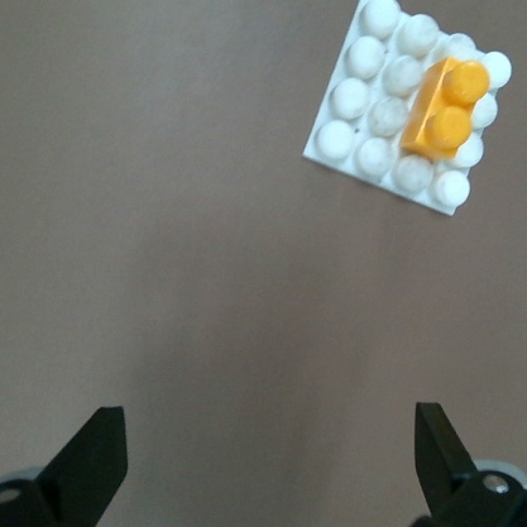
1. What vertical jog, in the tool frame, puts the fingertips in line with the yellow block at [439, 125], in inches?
4.6 up
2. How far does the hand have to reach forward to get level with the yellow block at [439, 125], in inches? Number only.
6.6
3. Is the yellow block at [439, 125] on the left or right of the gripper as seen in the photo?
right
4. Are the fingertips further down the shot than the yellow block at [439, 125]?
yes
